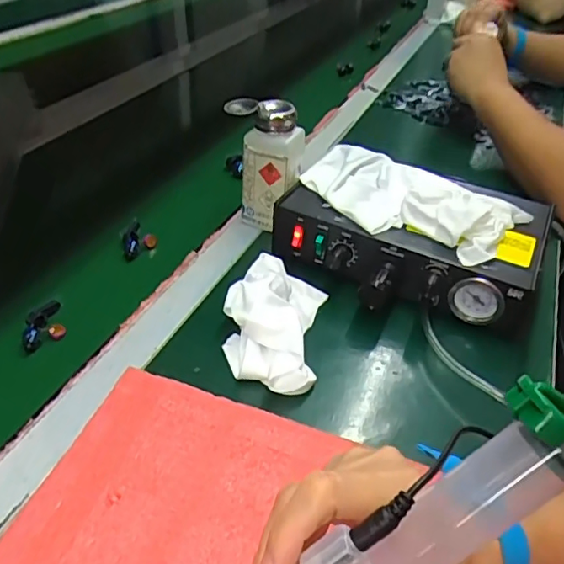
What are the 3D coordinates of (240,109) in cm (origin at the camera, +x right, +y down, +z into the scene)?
(-3.9, -16.1, 51.2)

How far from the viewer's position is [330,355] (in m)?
0.443

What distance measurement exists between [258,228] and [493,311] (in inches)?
9.53

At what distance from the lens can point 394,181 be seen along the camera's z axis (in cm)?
50.8

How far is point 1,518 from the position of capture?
0.324 metres

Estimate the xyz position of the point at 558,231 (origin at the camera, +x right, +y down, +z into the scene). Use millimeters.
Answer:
(302, -56, 599)

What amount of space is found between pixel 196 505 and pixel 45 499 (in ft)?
0.291

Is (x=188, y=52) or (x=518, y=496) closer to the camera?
(x=518, y=496)

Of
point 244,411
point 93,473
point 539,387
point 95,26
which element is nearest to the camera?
point 539,387

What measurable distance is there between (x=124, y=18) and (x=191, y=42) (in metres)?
0.220

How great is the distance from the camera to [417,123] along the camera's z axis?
0.819 meters

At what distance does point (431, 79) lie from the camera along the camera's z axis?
894 mm

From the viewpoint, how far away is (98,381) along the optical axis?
0.403 metres

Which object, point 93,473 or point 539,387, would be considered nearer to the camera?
point 539,387

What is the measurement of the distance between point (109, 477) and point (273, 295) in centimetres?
17.7

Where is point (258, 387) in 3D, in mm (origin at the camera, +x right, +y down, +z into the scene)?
(-18, 80, 413)

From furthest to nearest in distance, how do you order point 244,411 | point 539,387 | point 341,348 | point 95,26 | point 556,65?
point 95,26
point 556,65
point 341,348
point 244,411
point 539,387

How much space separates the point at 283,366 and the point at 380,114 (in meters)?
0.556

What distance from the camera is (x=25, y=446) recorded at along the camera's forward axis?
1.180 ft

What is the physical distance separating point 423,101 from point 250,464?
0.675 metres

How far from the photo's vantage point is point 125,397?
381 millimetres

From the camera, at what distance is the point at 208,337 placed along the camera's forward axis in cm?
44.7

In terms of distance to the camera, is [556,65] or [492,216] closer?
[492,216]
